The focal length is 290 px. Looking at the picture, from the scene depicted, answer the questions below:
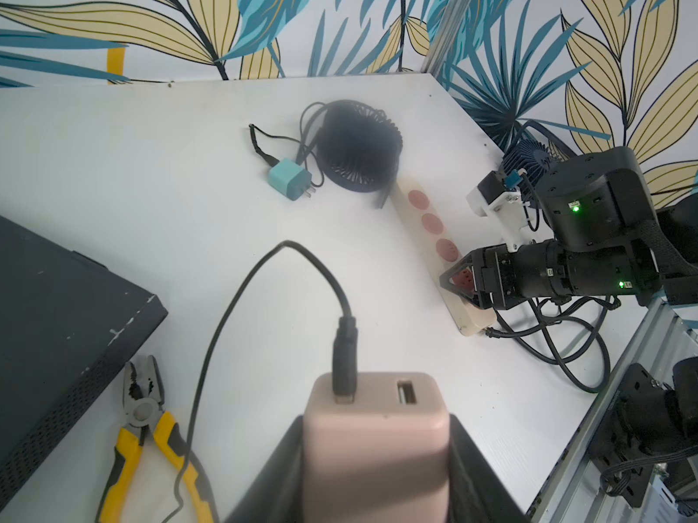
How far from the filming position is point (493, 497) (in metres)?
0.06

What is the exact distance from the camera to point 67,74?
0.43 metres

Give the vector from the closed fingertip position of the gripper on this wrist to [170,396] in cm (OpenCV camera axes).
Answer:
(-16.6, 6.3, 18.1)

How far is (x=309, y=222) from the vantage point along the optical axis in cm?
41.2

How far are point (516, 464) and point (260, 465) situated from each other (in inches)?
10.87

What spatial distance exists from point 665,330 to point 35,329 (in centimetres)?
86.9

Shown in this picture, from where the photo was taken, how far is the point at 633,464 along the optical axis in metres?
0.33

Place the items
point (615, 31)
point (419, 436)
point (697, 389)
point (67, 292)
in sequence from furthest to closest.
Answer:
1. point (615, 31)
2. point (697, 389)
3. point (67, 292)
4. point (419, 436)

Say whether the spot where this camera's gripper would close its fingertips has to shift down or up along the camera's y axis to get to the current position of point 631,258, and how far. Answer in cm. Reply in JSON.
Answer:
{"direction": "up", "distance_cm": 5.2}

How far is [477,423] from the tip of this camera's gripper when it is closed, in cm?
30.2

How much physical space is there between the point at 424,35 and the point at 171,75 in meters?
0.57

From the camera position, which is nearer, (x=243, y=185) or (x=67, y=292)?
(x=67, y=292)

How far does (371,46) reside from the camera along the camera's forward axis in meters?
0.65

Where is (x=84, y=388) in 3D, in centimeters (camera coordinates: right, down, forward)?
(-20.1, 9.1, 24.3)

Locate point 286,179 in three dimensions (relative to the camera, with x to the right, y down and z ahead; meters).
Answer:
(-0.082, -0.103, 0.402)

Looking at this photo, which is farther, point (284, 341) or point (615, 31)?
point (615, 31)

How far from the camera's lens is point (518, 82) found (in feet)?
2.05

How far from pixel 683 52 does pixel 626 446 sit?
1.852 feet

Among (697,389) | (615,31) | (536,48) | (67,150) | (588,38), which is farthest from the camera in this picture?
(536,48)

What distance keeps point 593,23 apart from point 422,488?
2.473 ft

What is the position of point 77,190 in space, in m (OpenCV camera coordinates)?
(-0.299, -0.074, 0.352)

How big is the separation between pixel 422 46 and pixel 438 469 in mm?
880

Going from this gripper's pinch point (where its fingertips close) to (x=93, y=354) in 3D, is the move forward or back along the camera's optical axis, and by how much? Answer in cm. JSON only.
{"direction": "forward", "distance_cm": 14.6}

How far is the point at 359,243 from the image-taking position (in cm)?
41.5

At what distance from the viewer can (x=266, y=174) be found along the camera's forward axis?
43.6 cm

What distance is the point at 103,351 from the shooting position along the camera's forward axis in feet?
0.80
